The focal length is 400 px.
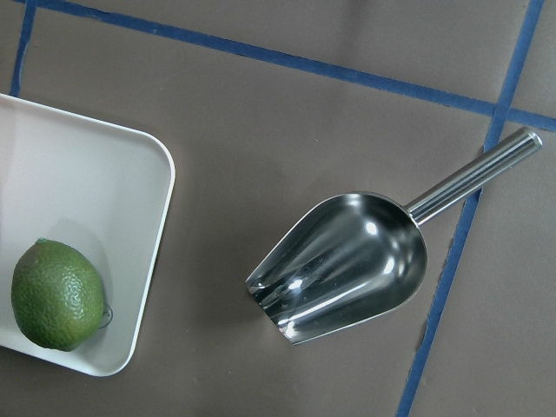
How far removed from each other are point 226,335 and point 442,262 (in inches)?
7.69

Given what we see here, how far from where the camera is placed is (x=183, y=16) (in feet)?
1.087

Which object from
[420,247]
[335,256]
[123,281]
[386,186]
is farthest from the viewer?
[123,281]

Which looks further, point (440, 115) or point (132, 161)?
point (132, 161)

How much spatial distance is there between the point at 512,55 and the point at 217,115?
235 mm

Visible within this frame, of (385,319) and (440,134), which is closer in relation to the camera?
(440,134)

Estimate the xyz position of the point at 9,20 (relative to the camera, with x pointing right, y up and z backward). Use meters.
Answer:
(-0.235, 0.163, -0.348)

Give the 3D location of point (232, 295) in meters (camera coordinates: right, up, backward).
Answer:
(-0.041, -0.078, -0.352)

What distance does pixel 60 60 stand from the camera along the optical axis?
0.347 m

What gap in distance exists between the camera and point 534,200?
12.45 inches

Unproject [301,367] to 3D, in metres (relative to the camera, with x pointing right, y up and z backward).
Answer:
(0.019, -0.140, -0.352)

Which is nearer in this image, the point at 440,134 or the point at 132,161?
the point at 440,134

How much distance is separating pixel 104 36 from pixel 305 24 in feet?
0.558

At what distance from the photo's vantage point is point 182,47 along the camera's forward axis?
1.096 feet

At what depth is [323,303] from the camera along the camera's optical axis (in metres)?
0.319

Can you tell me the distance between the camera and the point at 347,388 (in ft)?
1.146

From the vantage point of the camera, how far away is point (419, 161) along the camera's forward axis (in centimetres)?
32.2

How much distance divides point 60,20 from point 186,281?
0.249 metres

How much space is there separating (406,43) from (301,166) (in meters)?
0.126

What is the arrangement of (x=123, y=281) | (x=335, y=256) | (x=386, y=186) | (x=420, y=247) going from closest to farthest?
(x=420, y=247), (x=335, y=256), (x=386, y=186), (x=123, y=281)

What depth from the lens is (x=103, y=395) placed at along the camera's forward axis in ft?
1.230

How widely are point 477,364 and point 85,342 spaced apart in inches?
13.54

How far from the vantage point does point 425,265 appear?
0.937ft
